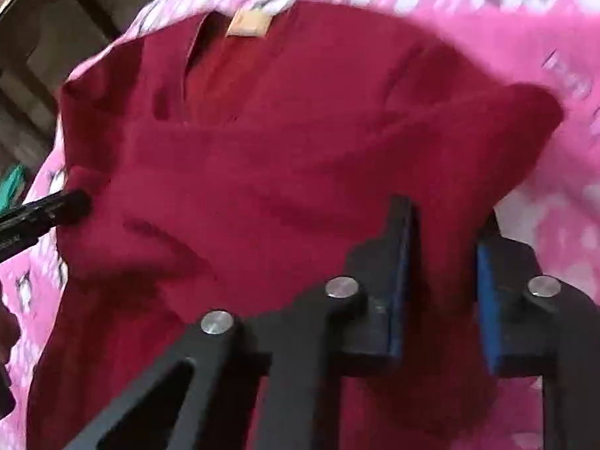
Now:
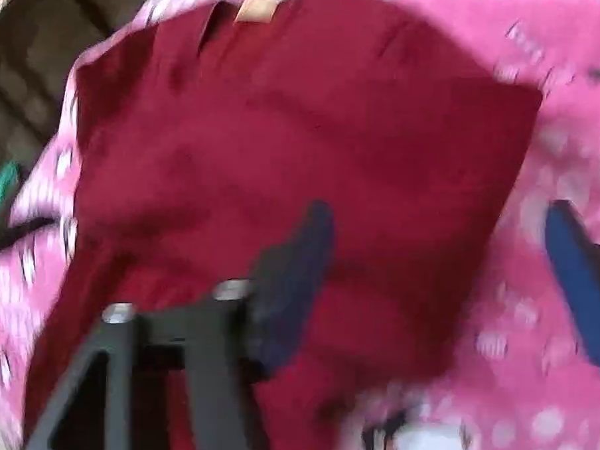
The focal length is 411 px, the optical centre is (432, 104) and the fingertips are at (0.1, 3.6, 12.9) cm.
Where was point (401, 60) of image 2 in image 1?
[420, 92]
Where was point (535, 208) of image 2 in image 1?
[577, 275]
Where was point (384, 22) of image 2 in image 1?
[397, 43]
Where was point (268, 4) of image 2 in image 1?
[262, 16]
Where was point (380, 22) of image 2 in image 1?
[392, 44]
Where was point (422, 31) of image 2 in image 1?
[443, 57]
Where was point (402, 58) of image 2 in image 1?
[421, 90]
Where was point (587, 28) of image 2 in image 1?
out of view
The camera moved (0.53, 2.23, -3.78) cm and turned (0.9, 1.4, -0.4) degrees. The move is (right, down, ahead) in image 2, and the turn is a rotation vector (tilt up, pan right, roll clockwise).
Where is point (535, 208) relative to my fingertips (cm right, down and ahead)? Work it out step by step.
Same point in image 1: (577, 275)
Lens distortion: too large to triangulate
Estimated depth ≈ 17.3 cm
Right of the camera ≈ 4.5 cm
Down from the camera ≈ 4.6 cm
Offset = (right, down, depth) - fingertips = (4.5, 4.6, 17.3) - (0.1, 3.6, 12.9) = (4.4, 1.0, 4.4) cm
If I closed now, would that point be between the fingertips? no
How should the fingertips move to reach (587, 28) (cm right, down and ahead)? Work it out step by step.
Same point in image 1: out of view, so can't triangulate
Estimated depth ≈ 19.8 cm
Right of the camera ≈ 8.0 cm
Down from the camera ≈ -3.9 cm
Offset = (right, down, depth) - fingertips = (8.0, -3.9, 19.8) - (0.1, 3.6, 12.9) = (7.9, -7.5, 6.9) cm
If I closed now, would that point be between the fingertips? no
